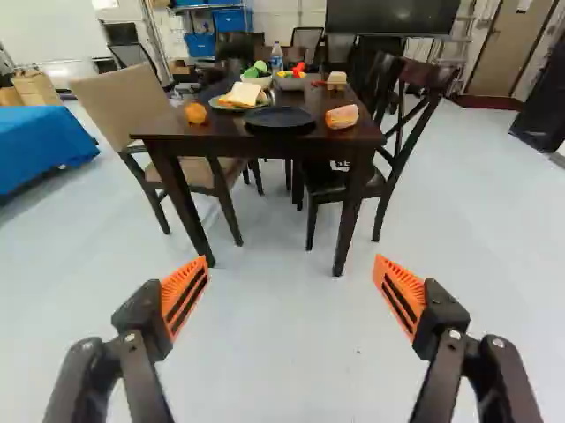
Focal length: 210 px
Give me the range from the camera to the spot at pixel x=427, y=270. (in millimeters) 1124 millimeters
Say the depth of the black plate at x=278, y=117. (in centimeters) 75 centimeters
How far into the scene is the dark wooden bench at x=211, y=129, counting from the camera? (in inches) 26 inches
